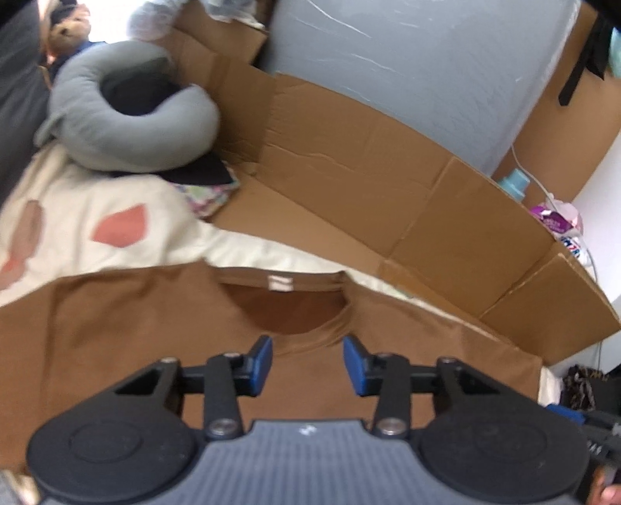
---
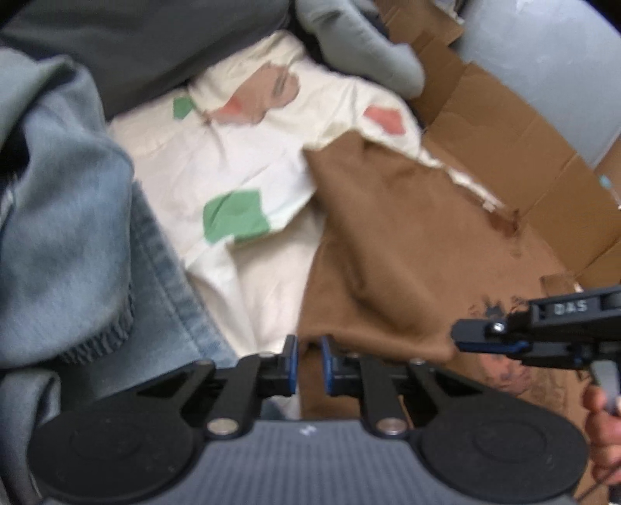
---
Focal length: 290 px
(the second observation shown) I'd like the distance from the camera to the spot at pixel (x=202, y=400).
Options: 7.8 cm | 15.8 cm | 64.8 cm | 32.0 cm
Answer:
7.8 cm
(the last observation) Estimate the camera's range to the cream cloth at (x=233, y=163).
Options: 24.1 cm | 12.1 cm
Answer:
24.1 cm
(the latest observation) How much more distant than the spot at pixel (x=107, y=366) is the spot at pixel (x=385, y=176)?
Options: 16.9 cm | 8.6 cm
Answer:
16.9 cm
